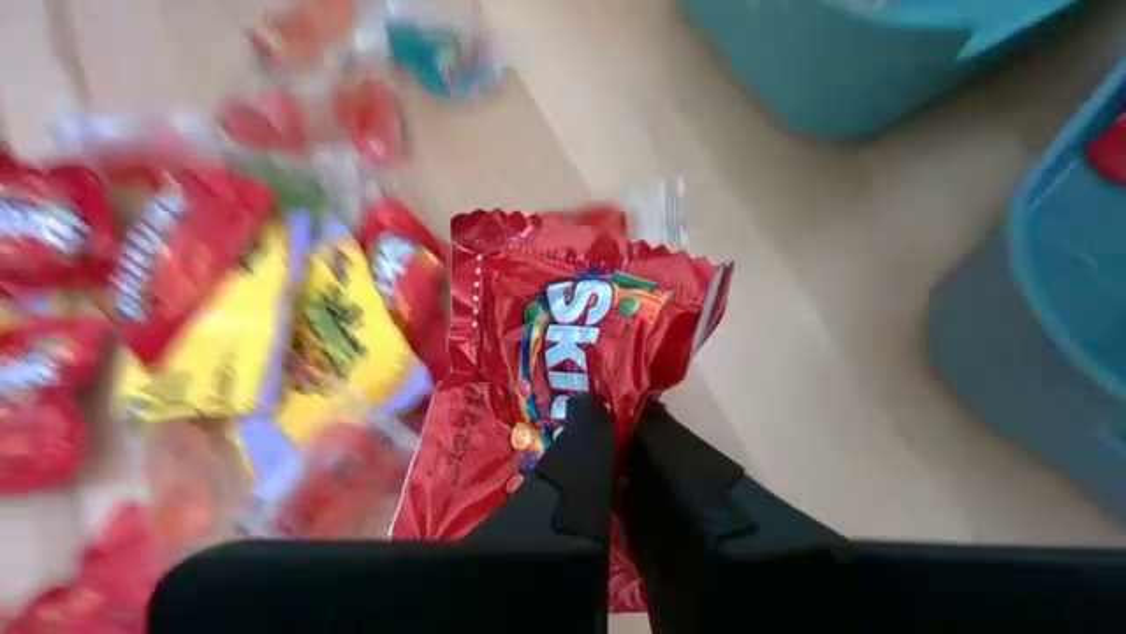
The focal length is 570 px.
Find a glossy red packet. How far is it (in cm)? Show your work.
Location: (57, 205)
Endpoints: (58, 166), (58, 287)
Size in pixels = 287 − 166 = 121 px
Physical size ≈ 5.2 cm
Depth = focal length × physical size ÷ size in pixels = 570 × 5.2 ÷ 121 = 24.5 cm
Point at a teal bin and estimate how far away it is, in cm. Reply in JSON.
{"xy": [847, 62], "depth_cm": 15.9}
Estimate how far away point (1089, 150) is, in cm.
19.1
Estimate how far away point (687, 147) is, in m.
0.223
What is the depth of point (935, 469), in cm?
18.0
